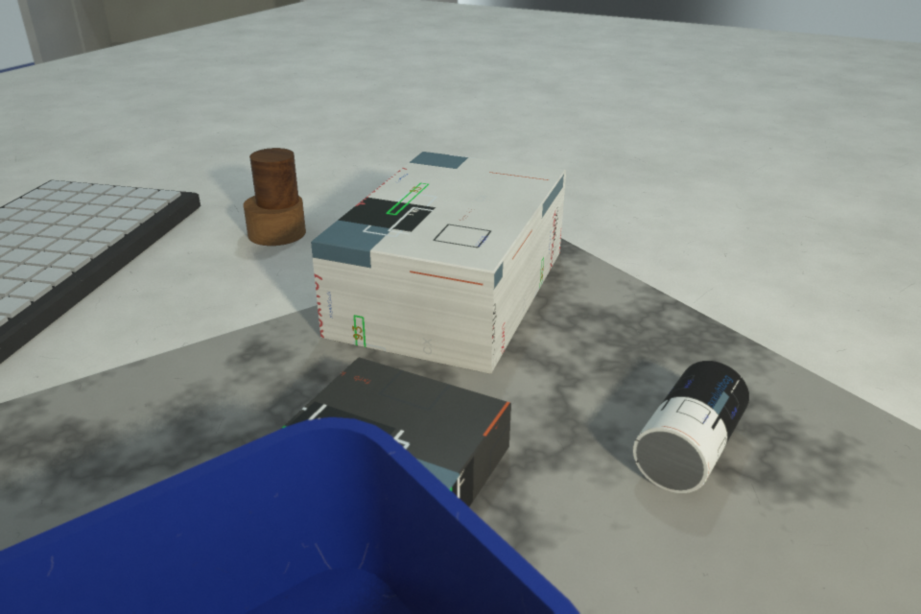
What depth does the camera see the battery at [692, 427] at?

about 320 millimetres

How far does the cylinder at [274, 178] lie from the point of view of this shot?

about 526 millimetres

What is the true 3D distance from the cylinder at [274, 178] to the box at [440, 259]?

about 194 millimetres

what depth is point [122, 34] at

about 2038 millimetres

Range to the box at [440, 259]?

about 387 millimetres

